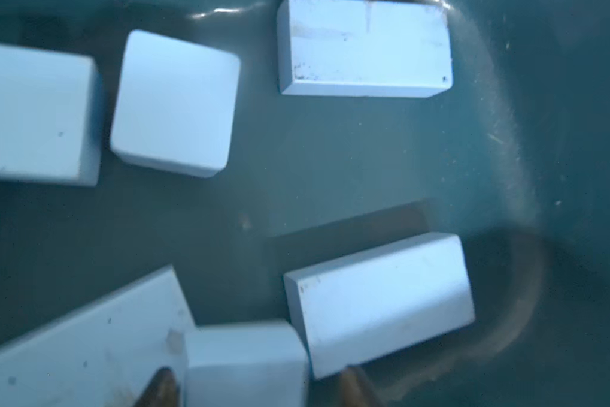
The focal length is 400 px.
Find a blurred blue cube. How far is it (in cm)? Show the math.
Pixel: (242, 398)
Edges: (184, 400), (305, 402)
Apparent size = √((305 - 184)² + (402 - 400)²) = 121 px
Physical size ≈ 2.9 cm
Distance = focal length · physical size / apparent size = 400 · 2.9 / 121 = 9.6 cm
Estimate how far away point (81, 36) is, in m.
0.13
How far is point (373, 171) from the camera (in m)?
0.15
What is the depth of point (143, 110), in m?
0.11
